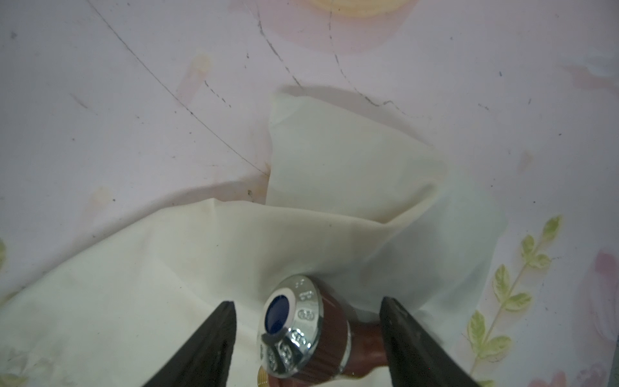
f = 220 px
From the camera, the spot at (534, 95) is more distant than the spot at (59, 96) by 60 mm.
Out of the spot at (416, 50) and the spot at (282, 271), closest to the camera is the spot at (282, 271).
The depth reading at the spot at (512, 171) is 190 mm.
